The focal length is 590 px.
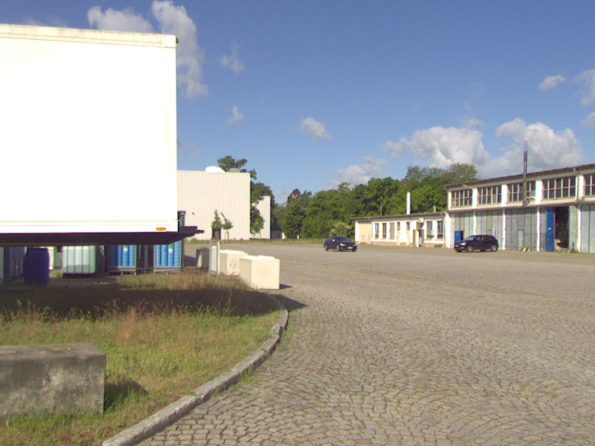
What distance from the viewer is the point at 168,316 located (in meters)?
7.91

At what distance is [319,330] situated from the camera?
8.94 metres

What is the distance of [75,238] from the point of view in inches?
302

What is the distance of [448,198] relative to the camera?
72075 mm

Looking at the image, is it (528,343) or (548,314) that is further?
(548,314)

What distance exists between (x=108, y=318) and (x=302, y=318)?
3.51m

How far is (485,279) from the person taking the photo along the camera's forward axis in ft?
69.3

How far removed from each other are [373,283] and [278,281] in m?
3.04

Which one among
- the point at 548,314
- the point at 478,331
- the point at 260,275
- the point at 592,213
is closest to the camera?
the point at 478,331

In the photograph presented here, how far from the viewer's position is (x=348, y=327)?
363 inches

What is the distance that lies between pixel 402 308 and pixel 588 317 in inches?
133

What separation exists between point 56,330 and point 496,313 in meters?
8.05

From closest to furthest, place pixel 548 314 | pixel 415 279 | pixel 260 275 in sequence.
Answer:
pixel 548 314
pixel 260 275
pixel 415 279

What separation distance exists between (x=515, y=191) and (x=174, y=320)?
2308 inches

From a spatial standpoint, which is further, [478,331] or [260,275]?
[260,275]

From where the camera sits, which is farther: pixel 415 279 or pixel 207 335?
pixel 415 279

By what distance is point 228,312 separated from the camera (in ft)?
29.8

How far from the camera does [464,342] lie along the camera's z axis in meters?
8.30

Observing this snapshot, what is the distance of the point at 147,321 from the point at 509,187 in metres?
59.3

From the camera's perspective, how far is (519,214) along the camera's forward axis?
60895 millimetres

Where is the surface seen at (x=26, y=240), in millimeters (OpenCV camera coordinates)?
(-3556, 218, 7523)

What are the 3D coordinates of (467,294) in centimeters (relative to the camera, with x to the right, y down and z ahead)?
(449, 183, 1594)

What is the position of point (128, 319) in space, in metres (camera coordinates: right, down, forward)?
(-2.17, 1.19, 7.42)
